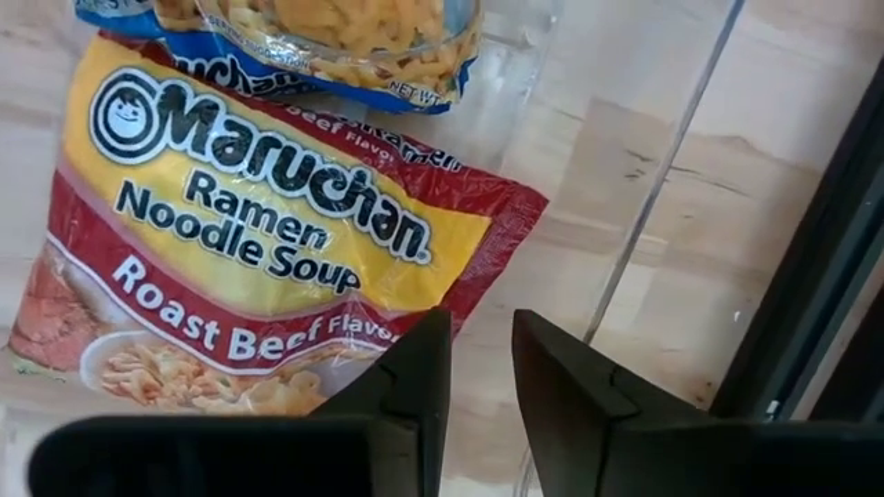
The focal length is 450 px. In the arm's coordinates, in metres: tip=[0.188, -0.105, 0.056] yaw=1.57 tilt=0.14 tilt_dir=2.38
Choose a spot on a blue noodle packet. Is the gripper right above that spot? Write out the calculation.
Blue noodle packet: pixel (276, 42)
Going straight down, the gripper lands at: (467, 287)
Offset right in the image ≈ -0.050 m
Offset up in the image ≈ 0.068 m
Image right, in the arm's axes = (cos(yaw), sin(yaw)) = (cos(1.57), sin(1.57)) = (0.001, 1.000)
Image up, in the arm's axes = (-sin(yaw), cos(yaw)) = (-1.000, 0.001)
Move = offset right * image right + offset up * image up = -0.050 * (0.001, 1.000) + 0.068 * (-1.000, 0.001) = (-0.068, -0.050) m
Goal = tip + move = (0.188, -0.105) + (-0.068, -0.050) = (0.120, -0.155) m
Distance to move = sqrt((-0.068)^2 + (-0.050)^2) = 0.084 m
Lined up (within 0.02 m)? 0.084 >= 0.02, so no
